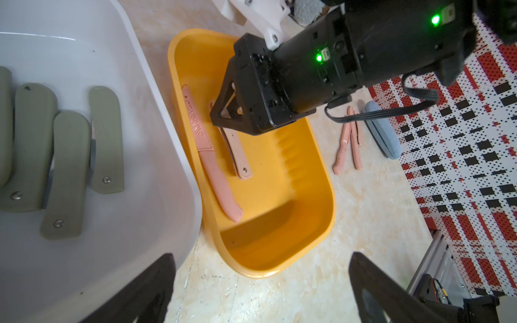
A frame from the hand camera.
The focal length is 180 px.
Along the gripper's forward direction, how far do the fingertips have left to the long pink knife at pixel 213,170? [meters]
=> 0.126
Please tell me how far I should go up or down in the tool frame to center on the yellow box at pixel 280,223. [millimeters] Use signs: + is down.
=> 100
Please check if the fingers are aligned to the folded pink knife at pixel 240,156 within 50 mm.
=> yes
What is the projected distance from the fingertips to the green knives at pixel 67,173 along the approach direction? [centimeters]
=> 6.5
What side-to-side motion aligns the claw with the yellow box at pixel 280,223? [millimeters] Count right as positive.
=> 28
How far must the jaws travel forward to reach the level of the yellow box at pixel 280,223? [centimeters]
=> 12.4
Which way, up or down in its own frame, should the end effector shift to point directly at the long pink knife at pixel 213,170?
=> down
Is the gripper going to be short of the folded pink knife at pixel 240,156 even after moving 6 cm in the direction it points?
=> yes
